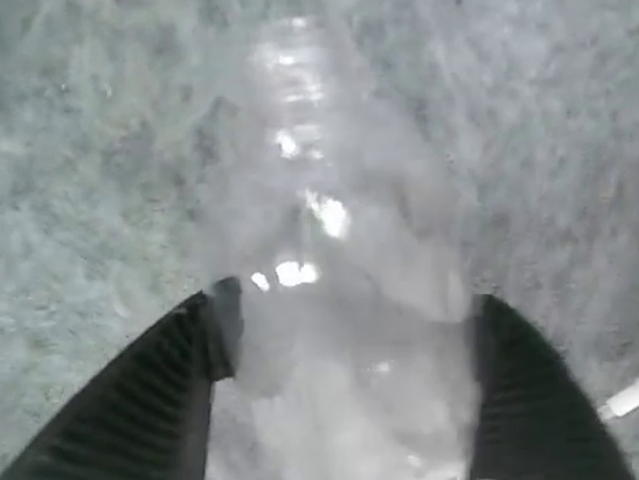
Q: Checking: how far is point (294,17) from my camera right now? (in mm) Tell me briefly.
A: 105 mm.
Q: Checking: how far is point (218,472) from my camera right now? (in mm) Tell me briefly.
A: 166 mm.
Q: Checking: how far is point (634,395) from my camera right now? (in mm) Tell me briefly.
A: 142 mm.
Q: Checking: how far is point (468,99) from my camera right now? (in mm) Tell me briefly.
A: 111 mm.
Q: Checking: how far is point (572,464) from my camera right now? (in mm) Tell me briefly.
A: 86 mm.
